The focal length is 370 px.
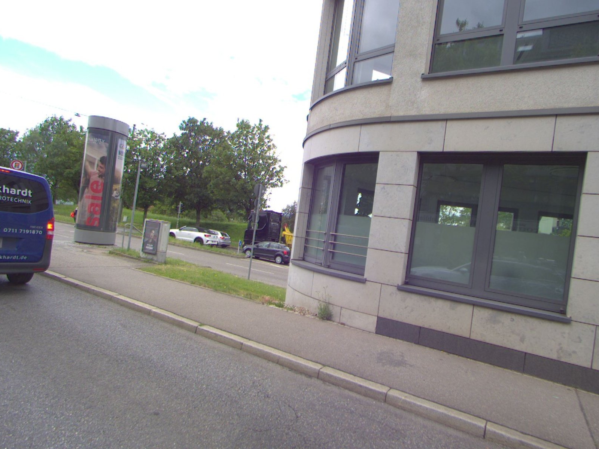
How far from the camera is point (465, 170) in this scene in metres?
7.08

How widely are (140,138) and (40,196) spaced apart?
3603 centimetres

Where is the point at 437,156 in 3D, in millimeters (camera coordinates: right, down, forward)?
(2103, -997, 5542)

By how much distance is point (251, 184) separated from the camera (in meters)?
31.9

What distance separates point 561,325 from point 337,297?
3122mm

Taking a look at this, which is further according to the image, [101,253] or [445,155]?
[101,253]

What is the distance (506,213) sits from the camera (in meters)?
5.01

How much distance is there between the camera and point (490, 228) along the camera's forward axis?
5127 mm

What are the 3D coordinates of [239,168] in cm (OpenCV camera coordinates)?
(-517, -459, 3218)

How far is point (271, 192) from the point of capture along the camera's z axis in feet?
119

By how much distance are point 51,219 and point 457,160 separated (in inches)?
254

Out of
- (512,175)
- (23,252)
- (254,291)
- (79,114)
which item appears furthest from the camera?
(79,114)

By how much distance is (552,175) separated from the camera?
643cm

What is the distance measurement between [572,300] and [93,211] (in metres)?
15.4

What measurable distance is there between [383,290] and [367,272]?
370mm

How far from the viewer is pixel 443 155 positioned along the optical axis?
5.50m

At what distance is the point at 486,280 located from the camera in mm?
5053

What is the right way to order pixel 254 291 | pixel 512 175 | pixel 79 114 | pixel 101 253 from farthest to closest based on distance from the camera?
pixel 79 114, pixel 101 253, pixel 254 291, pixel 512 175

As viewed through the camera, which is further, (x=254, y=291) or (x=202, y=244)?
(x=202, y=244)

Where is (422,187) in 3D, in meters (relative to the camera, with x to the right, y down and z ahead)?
(1.91, -0.55, 5.69)

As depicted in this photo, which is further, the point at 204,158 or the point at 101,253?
the point at 204,158

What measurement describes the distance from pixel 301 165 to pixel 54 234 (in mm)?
4682

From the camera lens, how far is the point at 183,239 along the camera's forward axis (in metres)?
29.7
